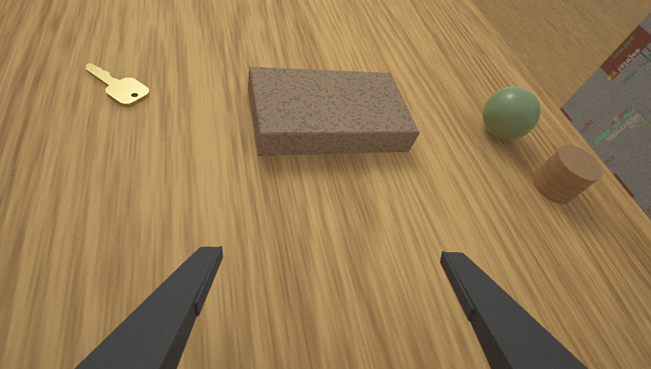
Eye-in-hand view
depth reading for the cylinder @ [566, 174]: 0.245 metres
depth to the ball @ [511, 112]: 0.263 metres
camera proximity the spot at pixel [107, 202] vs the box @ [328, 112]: the spot at pixel [107, 202]
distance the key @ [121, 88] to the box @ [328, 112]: 0.128 metres
